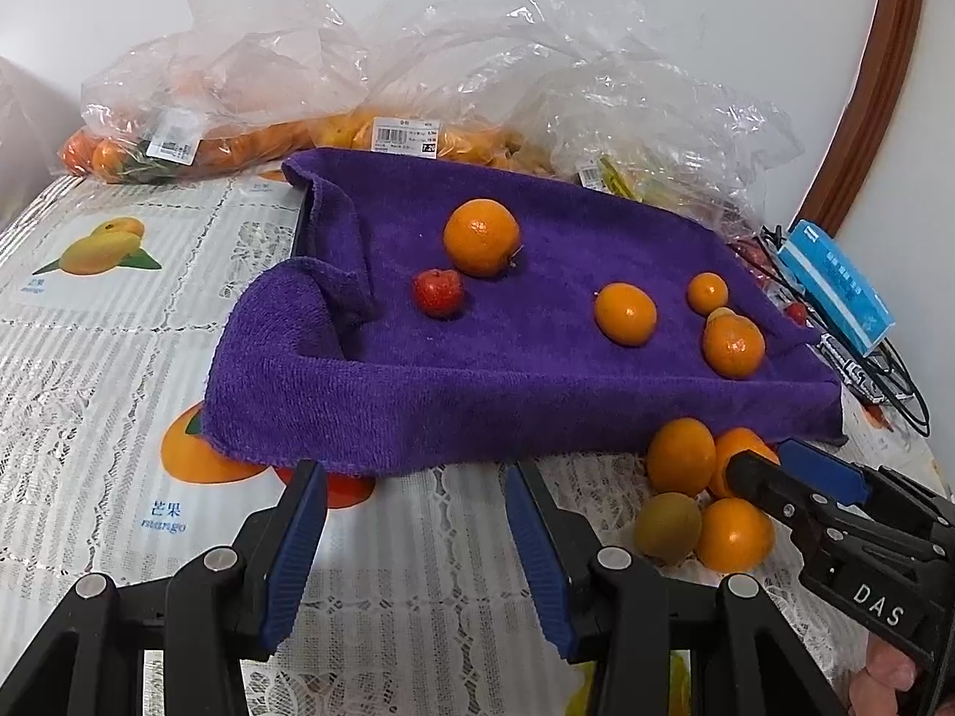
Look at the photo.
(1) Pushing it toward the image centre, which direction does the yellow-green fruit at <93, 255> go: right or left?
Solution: right
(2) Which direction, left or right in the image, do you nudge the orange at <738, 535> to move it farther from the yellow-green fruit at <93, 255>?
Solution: right
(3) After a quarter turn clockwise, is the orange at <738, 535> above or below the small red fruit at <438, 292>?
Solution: below
